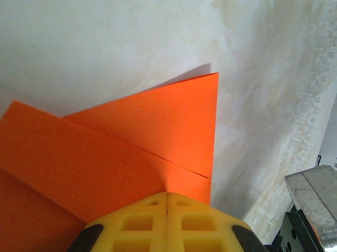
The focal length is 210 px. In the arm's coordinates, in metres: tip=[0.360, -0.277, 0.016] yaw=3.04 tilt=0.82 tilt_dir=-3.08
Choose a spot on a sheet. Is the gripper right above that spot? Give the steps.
Sheet: at (131, 142)
Going straight down, the gripper lands at: (164, 201)
Offset right in the image ≈ -0.018 m
Offset up in the image ≈ 0.035 m
Image right, in the arm's axes = (cos(yaw), sin(yaw)) = (cos(3.04), sin(3.04)) = (-0.995, 0.101)
Image up, in the arm's axes = (-sin(yaw), cos(yaw)) = (-0.101, -0.995)
Move = offset right · image right + offset up · image up = -0.018 · (-0.995, 0.101) + 0.035 · (-0.101, -0.995) = (0.014, -0.037) m
New position = tip + move = (0.360, -0.277) + (0.014, -0.037) = (0.374, -0.314) m
Distance to move = √(0.014² + (-0.037)²) = 0.040 m
Lined up (within 0.02 m)? 0.040 ≥ 0.02, so no
